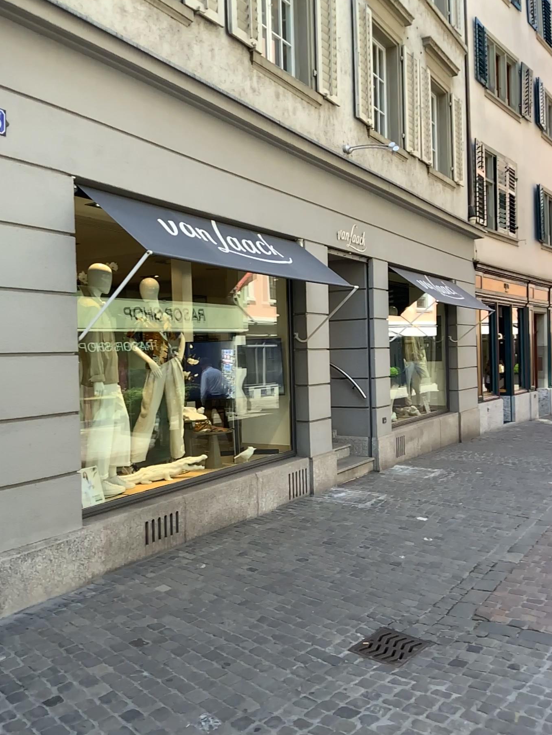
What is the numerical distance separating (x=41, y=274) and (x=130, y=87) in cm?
164

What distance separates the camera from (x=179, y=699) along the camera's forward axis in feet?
10.0

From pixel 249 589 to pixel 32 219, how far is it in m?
2.80

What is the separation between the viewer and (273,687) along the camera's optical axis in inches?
125

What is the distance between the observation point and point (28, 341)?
13.5 ft

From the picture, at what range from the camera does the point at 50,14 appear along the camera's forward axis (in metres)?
4.09

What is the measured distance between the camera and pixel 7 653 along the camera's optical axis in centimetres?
349

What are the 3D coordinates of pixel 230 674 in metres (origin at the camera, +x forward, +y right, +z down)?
(3.28, -0.23, 1.54)

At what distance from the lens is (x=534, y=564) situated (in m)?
4.80

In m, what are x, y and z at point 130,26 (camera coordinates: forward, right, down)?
(4.59, -1.04, -2.42)

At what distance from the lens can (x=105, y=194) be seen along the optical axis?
15.0 feet

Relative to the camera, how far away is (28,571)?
4.08 metres

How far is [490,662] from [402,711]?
70 cm

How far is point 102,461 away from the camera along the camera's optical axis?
481cm

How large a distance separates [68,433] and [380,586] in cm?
235

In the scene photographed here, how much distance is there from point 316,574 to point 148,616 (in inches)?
51.1

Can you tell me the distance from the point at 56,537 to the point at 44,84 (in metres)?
2.96

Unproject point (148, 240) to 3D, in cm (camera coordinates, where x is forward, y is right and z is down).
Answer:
(483, -95, -94)
